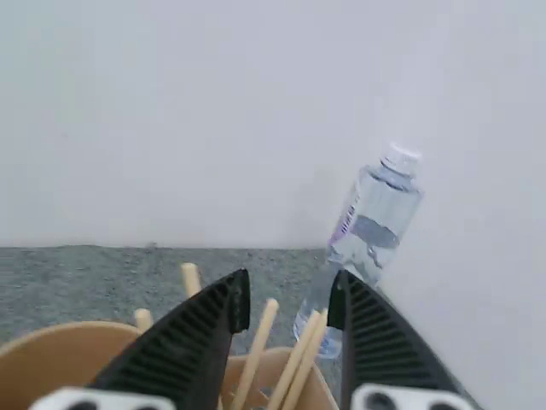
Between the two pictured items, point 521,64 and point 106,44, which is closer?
point 106,44

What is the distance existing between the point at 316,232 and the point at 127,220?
29.0 centimetres

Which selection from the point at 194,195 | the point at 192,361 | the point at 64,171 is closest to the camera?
the point at 192,361

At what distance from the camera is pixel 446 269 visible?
1.621 feet

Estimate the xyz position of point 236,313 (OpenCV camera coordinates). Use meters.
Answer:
(-0.014, 0.033, 0.118)

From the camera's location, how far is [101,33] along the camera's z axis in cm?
35.5

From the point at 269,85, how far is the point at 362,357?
1.332 feet

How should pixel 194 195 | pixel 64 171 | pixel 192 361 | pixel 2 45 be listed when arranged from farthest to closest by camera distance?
pixel 194 195 > pixel 64 171 > pixel 2 45 > pixel 192 361

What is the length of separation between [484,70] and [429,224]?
19.9 centimetres

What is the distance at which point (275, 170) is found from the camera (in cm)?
52.3

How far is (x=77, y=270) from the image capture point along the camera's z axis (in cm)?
40.9

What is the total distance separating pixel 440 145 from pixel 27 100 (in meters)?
0.471

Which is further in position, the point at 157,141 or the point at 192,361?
the point at 157,141

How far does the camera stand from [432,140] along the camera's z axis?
20.45 inches

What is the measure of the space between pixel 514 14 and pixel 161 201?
1.504ft

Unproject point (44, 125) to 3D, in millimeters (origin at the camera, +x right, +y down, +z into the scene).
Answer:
(-230, -77, 376)

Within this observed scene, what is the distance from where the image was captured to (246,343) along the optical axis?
40.2cm

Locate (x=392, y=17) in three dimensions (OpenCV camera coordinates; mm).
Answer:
(136, -230, 473)

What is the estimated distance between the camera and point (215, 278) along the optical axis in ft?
1.547

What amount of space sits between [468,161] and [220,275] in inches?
13.25

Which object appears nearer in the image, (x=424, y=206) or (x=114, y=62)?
(x=114, y=62)

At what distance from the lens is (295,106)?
483 mm

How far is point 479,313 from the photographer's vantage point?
454mm
